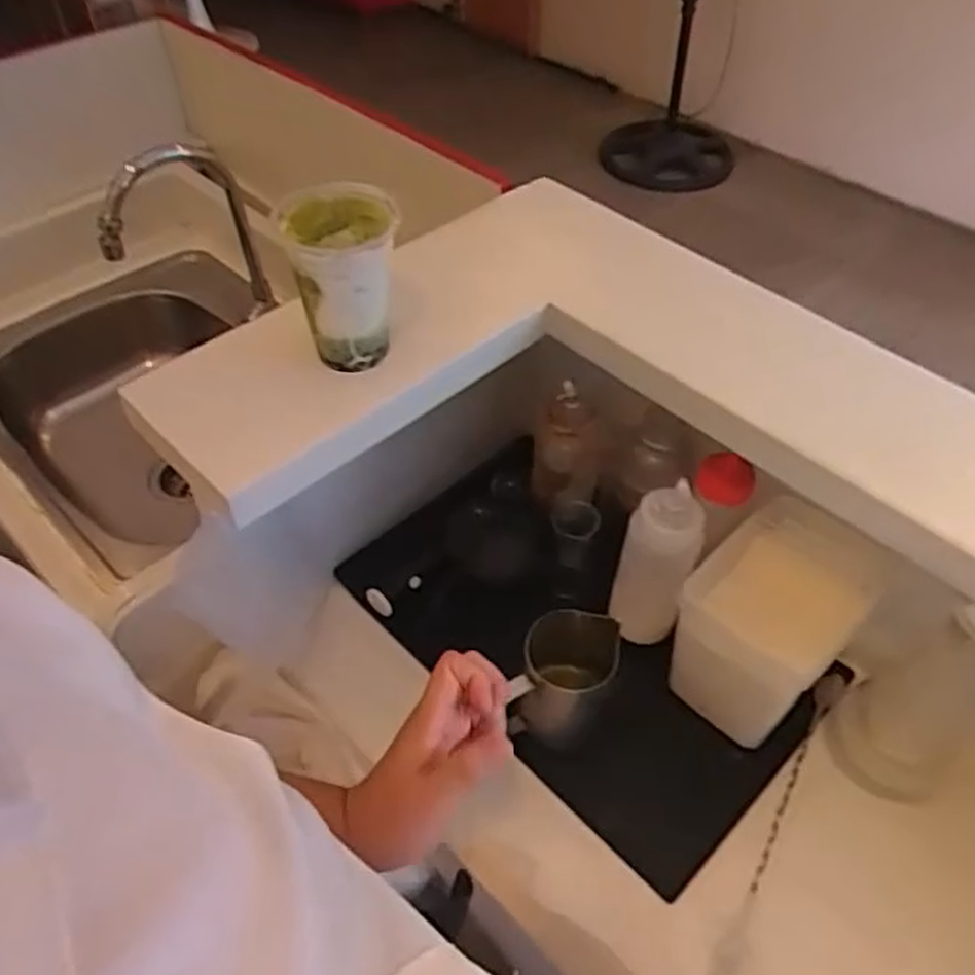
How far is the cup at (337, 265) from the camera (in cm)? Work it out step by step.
Opposite edges: (319, 185), (378, 363)
Physical span: about 14.3 cm
Span in the image = sqrt((378 - 319)^2 + (363 - 185)^2) = 188 px
Focal length: about 810 px
Distance from the camera = focal length * physical span / span in the image = 810 * 14.3 / 188 = 61.6 cm
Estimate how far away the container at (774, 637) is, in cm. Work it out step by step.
Opposite edges: (844, 526), (689, 705)
Physical span: about 20.9 cm
Span in the image = sqrt((844 - 689)^2 + (705 - 526)^2) = 237 px
Distance from the camera = focal length * physical span / span in the image = 810 * 20.9 / 237 = 71.4 cm
